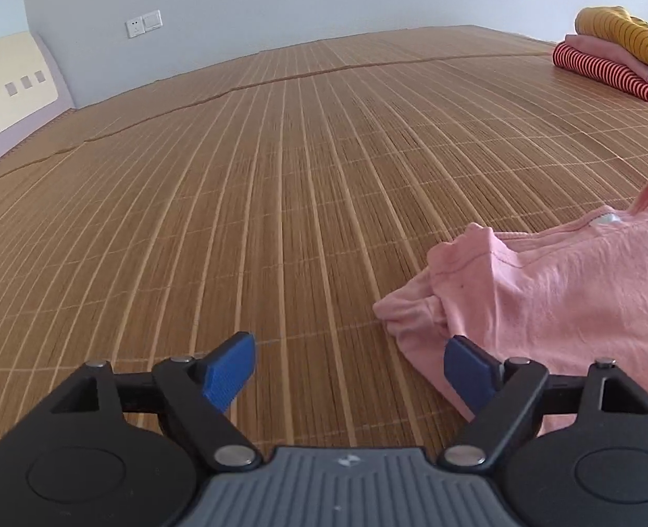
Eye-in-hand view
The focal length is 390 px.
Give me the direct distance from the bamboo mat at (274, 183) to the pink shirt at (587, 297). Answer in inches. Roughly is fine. Close to 11 inches.
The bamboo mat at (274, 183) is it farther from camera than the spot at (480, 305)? yes
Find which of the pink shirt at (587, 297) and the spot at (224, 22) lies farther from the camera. The farther one is the spot at (224, 22).
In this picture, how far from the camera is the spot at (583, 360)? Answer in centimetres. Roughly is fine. Looks like 16 centimetres.
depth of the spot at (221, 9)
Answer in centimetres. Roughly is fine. Approximately 139 centimetres.
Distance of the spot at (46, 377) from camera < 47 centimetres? yes
